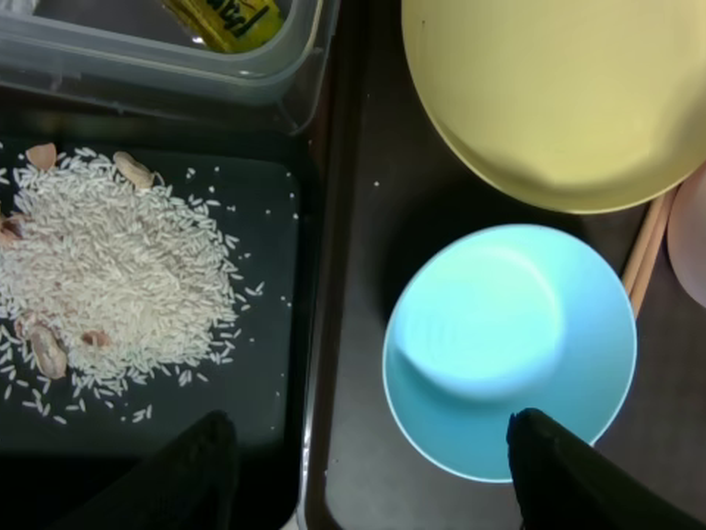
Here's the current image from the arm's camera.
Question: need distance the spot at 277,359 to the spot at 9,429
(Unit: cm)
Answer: Straight line: 13.6 cm.

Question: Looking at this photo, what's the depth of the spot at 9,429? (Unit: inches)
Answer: I'd estimate 9.5 in.

